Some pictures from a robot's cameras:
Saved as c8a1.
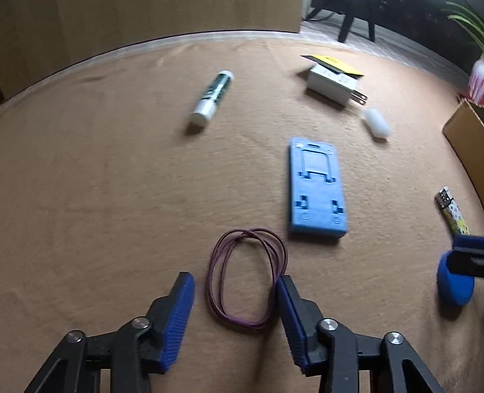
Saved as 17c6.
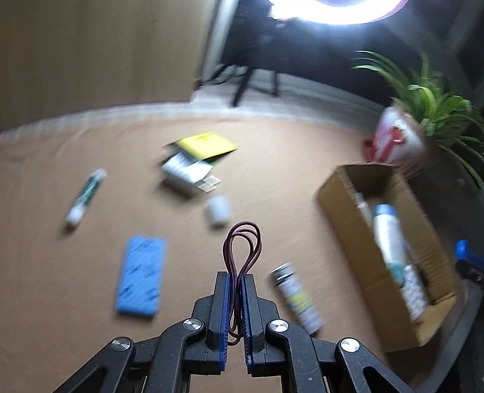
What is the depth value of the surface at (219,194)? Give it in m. 0.286
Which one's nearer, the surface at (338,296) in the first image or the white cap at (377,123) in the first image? surface at (338,296) in the first image
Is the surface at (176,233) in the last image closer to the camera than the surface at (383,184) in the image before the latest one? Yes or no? No.
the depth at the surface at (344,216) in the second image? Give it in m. 0.281
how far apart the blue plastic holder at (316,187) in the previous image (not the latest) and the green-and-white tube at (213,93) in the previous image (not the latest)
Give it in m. 0.114
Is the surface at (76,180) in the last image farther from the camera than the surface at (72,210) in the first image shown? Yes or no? Yes.
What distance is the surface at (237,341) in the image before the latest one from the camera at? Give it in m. 0.108
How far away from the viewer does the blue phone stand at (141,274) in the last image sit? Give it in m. 0.195
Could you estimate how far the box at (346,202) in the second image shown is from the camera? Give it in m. 0.274
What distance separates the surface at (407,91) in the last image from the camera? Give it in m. 0.337
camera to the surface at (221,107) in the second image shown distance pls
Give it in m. 0.416
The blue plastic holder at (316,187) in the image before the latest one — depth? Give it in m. 0.151
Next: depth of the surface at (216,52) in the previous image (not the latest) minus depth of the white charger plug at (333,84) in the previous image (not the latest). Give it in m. 0.053
